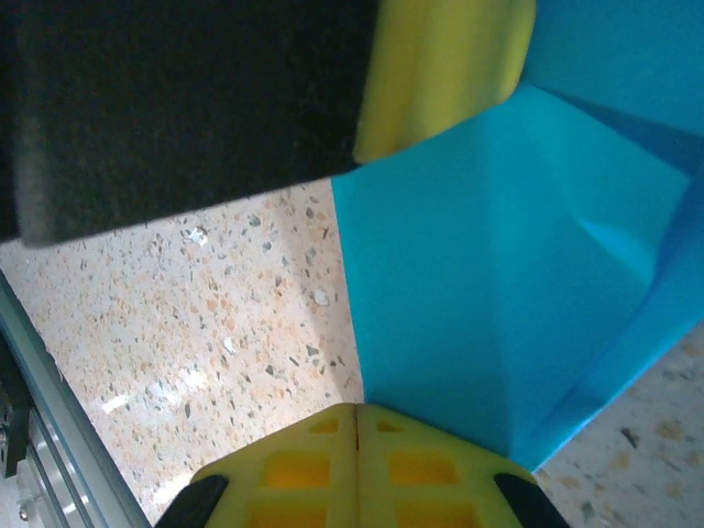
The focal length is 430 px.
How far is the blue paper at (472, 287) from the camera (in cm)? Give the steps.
True span ≈ 6.4 cm
Edges: (365, 389), (629, 141)
Span in pixels = √((629 − 365)² + (389 − 141)²) = 362 px
Distance = focal length × true span ÷ span in pixels = 430 × 6.4 ÷ 362 = 7.6 cm
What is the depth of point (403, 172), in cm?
8.1
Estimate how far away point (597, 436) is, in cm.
6.5
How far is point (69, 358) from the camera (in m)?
0.21
